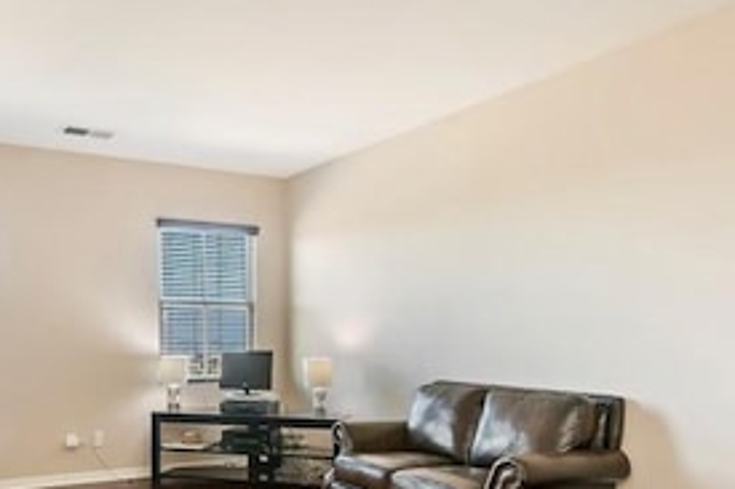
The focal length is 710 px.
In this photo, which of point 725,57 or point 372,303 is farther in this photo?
point 372,303

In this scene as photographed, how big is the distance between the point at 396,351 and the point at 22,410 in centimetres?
294

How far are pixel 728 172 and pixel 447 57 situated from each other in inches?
58.2

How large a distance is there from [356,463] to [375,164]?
2.54 meters

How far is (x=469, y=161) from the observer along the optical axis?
492cm

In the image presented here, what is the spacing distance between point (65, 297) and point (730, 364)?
4569 millimetres

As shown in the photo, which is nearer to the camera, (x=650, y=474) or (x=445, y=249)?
(x=650, y=474)

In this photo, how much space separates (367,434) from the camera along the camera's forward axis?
4.46 metres

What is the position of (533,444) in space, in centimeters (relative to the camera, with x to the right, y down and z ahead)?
(86, 108, 381)

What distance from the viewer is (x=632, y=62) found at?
397 cm

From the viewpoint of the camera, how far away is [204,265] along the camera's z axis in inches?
250

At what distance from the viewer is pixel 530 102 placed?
4.52m

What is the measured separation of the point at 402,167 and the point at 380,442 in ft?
6.83

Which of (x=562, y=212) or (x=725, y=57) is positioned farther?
(x=562, y=212)

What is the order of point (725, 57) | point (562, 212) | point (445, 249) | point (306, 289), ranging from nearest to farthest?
point (725, 57) → point (562, 212) → point (445, 249) → point (306, 289)

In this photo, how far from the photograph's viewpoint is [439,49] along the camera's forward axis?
3.92 meters

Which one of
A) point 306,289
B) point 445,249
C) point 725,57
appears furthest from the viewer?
point 306,289

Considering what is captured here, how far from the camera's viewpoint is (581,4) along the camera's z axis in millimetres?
3478

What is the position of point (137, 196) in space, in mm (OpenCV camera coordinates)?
(-1971, -388, 5956)

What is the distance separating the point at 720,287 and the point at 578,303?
30.3 inches

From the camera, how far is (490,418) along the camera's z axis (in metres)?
4.14

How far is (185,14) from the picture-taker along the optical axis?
335cm

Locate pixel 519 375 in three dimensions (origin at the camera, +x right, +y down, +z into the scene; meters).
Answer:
(0.89, 0.81, 4.38)
